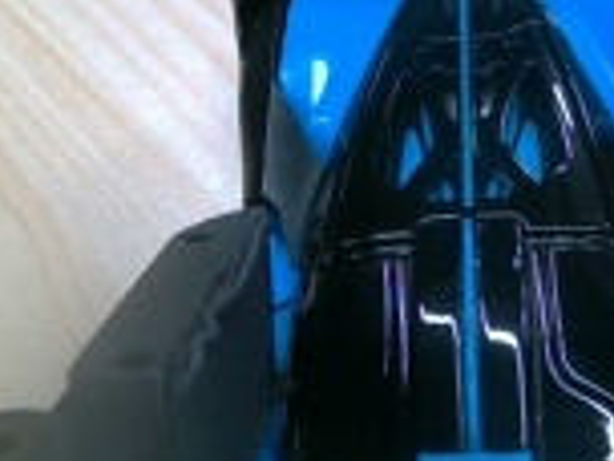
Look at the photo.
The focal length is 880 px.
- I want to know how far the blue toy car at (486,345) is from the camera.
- approximately 82 millimeters
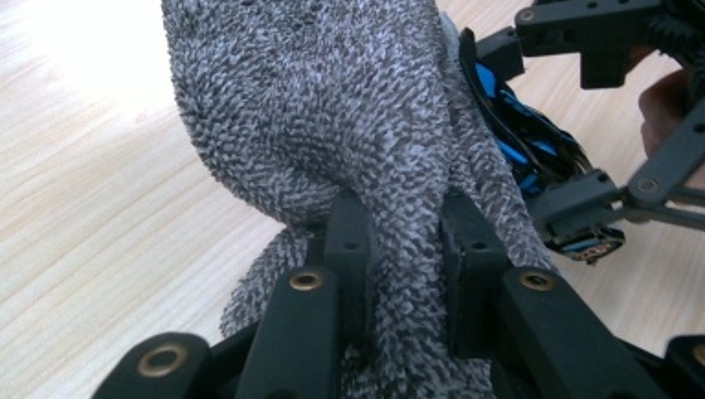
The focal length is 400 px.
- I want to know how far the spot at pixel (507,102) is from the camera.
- approximately 156 millimeters
